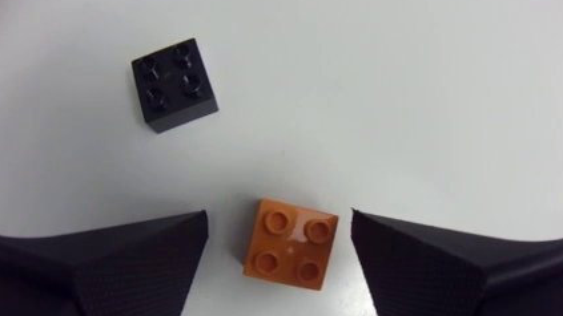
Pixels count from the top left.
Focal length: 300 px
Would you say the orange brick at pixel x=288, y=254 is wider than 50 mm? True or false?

False

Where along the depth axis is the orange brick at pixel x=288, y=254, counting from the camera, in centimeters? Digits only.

10.9

